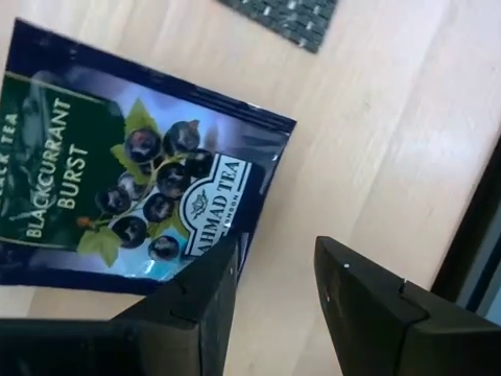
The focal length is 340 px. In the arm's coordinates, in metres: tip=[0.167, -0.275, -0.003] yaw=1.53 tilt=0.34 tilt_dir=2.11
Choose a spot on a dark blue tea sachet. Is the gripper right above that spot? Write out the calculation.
Dark blue tea sachet: at (121, 182)
Going straight down, the gripper lands at: (264, 251)
Error right in the picture ≈ -0.043 m
Error up in the picture ≈ 0.024 m
Picture right, in the arm's axes = (cos(yaw), sin(yaw)) = (cos(1.53), sin(1.53)) = (0.041, 0.999)
Picture up, in the arm's axes = (-sin(yaw), cos(yaw)) = (-0.999, 0.041)
Move = error right × picture right + error up × picture up = -0.043 × (0.041, 0.999) + 0.024 × (-0.999, 0.041) = (-0.026, -0.042) m
New position = tip + move = (0.167, -0.275) + (-0.026, -0.042) = (0.141, -0.317) m
Length of the move = √((-0.026)² + (-0.042)²) = 0.049 m
Lined up (within 0.02 m)? 0.049 ≥ 0.02, so no
